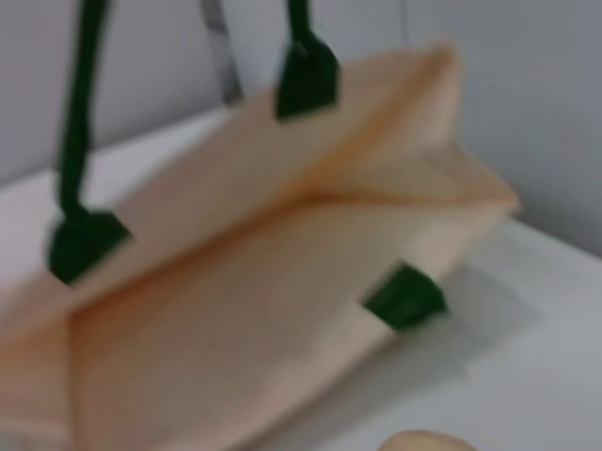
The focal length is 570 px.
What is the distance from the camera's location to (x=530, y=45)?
0.43 m

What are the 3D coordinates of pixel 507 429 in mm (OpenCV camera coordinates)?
(106, 108, 306)

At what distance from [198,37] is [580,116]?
0.60 m

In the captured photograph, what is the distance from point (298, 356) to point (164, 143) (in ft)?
1.65

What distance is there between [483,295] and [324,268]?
0.365ft

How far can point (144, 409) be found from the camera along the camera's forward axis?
351 millimetres

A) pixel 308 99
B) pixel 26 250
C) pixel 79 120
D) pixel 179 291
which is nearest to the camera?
pixel 79 120

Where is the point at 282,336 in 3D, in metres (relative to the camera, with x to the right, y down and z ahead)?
(-0.016, 0.072, 0.373)

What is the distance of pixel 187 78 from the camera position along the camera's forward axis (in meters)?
0.87

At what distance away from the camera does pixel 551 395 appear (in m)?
0.32

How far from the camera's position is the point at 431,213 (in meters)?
0.40

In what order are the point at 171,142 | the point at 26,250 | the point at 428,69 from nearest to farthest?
the point at 428,69 → the point at 26,250 → the point at 171,142

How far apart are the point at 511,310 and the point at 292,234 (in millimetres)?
170

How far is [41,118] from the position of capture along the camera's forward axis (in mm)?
753

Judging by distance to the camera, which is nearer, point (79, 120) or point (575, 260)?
point (79, 120)

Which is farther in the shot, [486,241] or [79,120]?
[486,241]

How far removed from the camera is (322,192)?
0.46 meters

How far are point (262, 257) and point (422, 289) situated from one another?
0.14 meters

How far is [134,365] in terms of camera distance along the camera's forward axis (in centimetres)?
38.3

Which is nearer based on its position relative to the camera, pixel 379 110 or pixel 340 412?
pixel 340 412

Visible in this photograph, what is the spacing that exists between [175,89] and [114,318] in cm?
51.6

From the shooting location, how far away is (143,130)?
84.7cm

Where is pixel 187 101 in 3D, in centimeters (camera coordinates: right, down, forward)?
(-18.4, -19.4, 87.9)
